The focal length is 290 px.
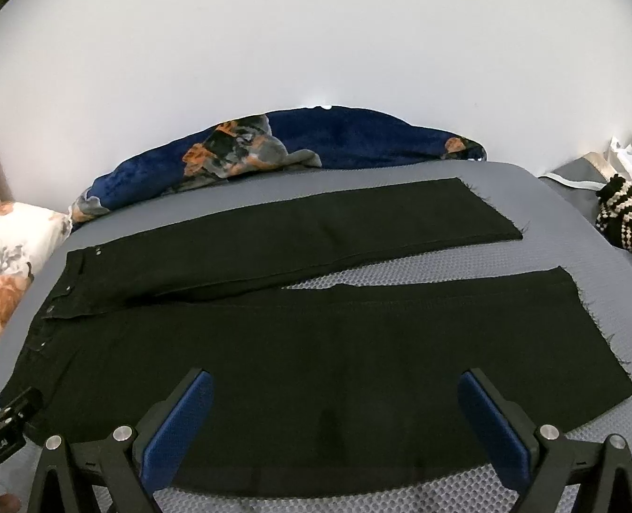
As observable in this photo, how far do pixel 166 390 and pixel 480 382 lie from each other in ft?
0.815

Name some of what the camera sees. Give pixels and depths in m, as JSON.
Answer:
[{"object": "blue floral blanket", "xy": [290, 150], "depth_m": 0.537}]

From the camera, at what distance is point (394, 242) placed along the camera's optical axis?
35.2 centimetres

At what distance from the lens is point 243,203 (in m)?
0.490

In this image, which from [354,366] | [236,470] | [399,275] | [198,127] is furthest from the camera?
[198,127]

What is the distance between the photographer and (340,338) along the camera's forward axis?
0.248m

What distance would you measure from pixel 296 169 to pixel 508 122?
0.556 m

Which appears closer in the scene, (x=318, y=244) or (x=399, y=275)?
(x=399, y=275)

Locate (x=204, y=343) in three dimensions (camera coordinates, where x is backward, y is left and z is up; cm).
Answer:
(-25.7, 10.9, -8.2)

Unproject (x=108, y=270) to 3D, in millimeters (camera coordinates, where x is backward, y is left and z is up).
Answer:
(-374, 331, -12)

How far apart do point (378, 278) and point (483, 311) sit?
0.116 metres

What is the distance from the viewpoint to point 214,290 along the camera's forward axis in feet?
1.017

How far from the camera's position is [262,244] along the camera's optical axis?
1.233 ft

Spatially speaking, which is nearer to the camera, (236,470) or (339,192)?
(236,470)

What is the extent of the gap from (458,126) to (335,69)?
12.54 inches

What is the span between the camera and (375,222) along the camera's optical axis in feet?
1.288

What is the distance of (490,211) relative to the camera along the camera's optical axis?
39.1 cm

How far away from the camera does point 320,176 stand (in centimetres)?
54.1
